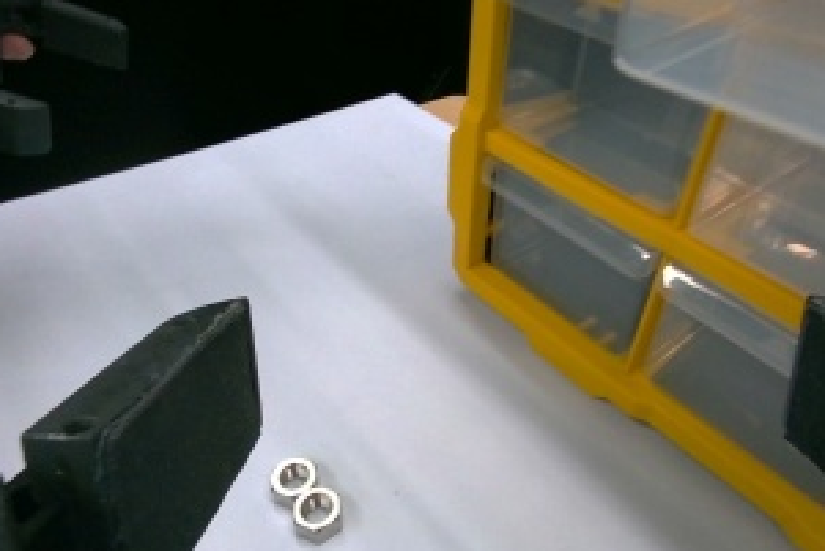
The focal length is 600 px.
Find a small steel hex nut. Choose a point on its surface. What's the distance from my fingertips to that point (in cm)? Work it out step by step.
Where the fingertips would meet: at (514, 319), depth ≈ 11.2 cm
Small steel hex nut: at (316, 513), depth ≈ 28.0 cm
Ahead = object depth − fingertip depth = 28.0 − 11.2 = 16.8 cm
Right of the fingertips ≈ -8.0 cm
Down from the fingertips ≈ 10.1 cm
Distance = √(ahead² + right² + down²) = √(16.8² + (-8.0)² + 10.1²) = 21.2 cm
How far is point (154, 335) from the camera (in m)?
0.080
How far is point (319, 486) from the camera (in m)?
0.288
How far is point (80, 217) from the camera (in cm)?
44.5
